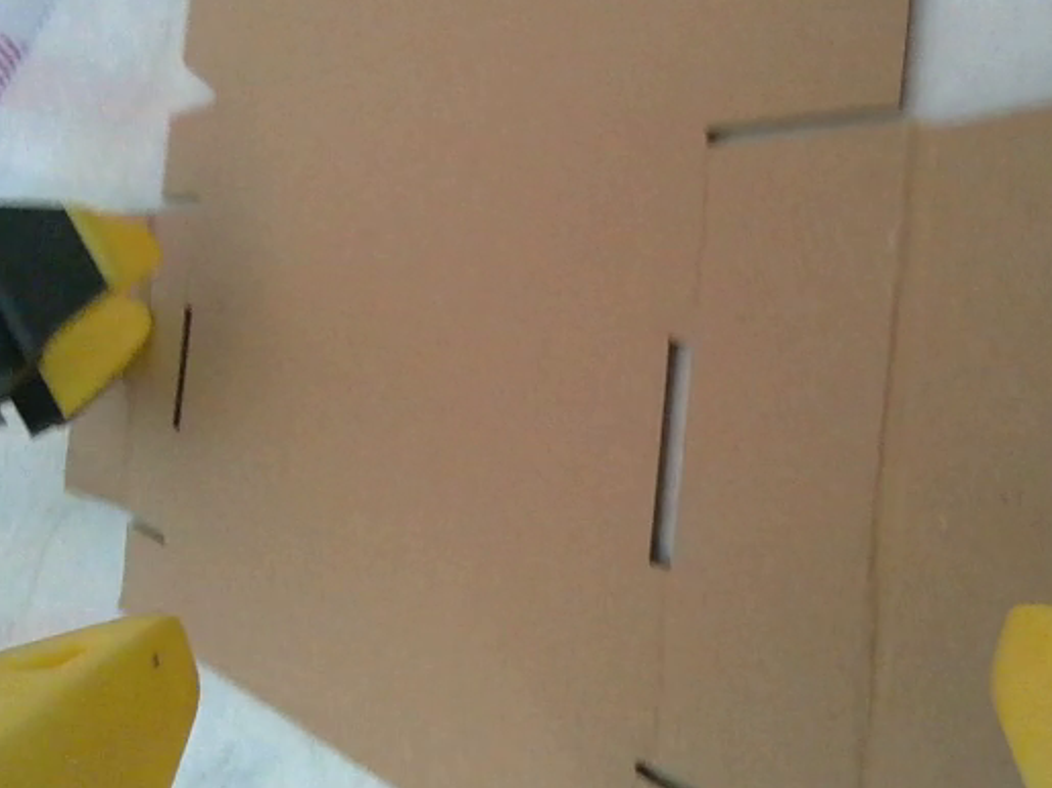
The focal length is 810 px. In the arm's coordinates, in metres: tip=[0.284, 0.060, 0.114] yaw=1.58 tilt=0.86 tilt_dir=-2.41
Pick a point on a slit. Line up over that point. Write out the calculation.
Slit: at (677, 356)
Where the gripper would land: (882, 563)
Error right in the image ≈ -0.050 m
Error up in the image ≈ 0.050 m
Image right, in the arm's axes = (cos(yaw), sin(yaw)) = (cos(1.58), sin(1.58)) = (-0.009, 1.000)
Image up, in the arm's axes = (-sin(yaw), cos(yaw)) = (-1.000, -0.009)
Move = error right · image right + error up · image up = -0.050 · (-0.009, 1.000) + 0.050 · (-1.000, -0.009) = (-0.050, -0.050) m
Target = tip + move = (0.284, 0.060) + (-0.050, -0.050) = (0.234, 0.010) m
Length of the move = √((-0.050)² + (-0.050)²) = 0.071 m
Lined up before moving (within 0.02 m)? 0.071 ≥ 0.02, so no
